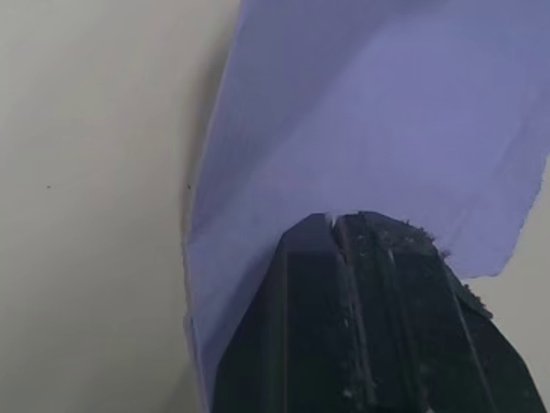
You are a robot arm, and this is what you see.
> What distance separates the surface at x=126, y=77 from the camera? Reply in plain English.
The surface at x=126, y=77 sits 10.9 centimeters from the camera.
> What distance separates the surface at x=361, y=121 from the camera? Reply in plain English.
The surface at x=361, y=121 sits 10.9 centimeters from the camera.
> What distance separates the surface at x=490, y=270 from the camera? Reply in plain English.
The surface at x=490, y=270 sits 10.5 centimeters from the camera.
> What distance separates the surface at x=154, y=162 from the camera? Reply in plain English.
The surface at x=154, y=162 sits 10.1 centimeters from the camera.
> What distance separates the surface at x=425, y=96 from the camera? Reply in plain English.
The surface at x=425, y=96 sits 11.4 centimeters from the camera.
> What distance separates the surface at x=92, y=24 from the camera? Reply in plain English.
The surface at x=92, y=24 sits 11.3 centimeters from the camera.
